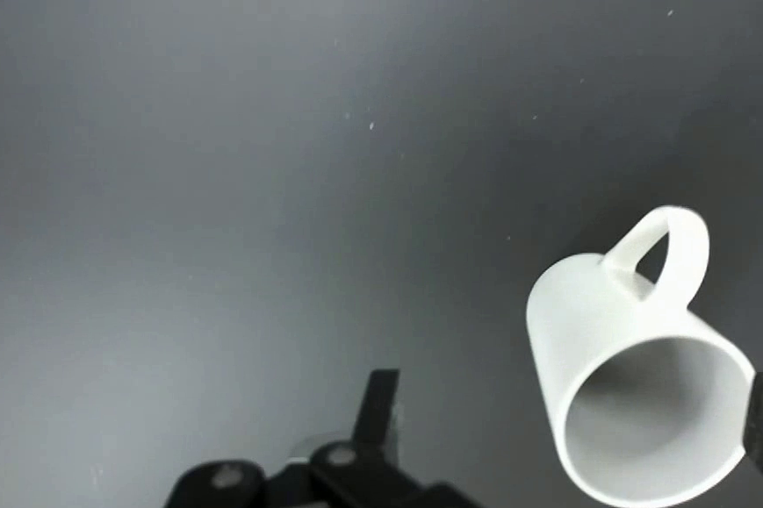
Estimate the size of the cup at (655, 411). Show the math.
Actual span ≈ 12.8 cm
Edges: (603, 255), (685, 500)
Span in the image = √((685 − 603)² + (500 − 255)²) = 258 px
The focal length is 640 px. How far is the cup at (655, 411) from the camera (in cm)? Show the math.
Depth = focal length × actual span ÷ span in the image = 640 × 12.8 ÷ 258 = 31.8 cm
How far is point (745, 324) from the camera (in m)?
0.401
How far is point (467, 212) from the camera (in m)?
0.359
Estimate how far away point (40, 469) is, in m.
0.405
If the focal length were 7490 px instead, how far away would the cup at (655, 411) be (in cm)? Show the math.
Depth = focal length × actual span ÷ span in the image = 7490 × 12.8 ÷ 258 = 371.6 cm
